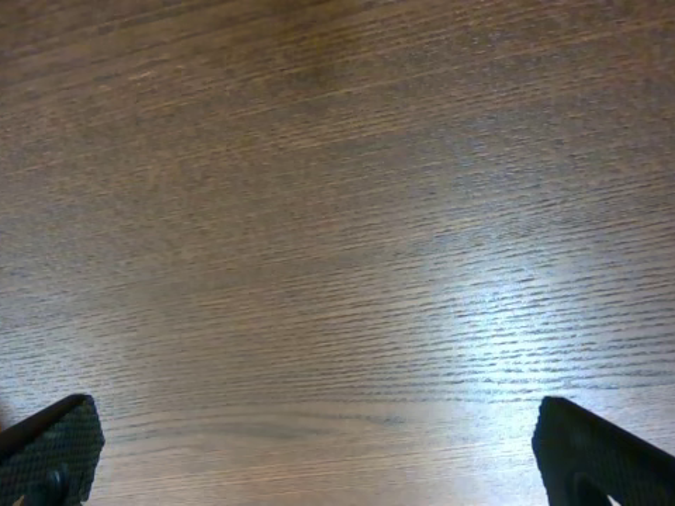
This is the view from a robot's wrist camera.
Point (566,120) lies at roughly 15 cm from the camera.
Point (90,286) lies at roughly 18 cm from the camera.
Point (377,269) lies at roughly 17 cm from the camera.
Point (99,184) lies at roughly 16 cm from the camera.
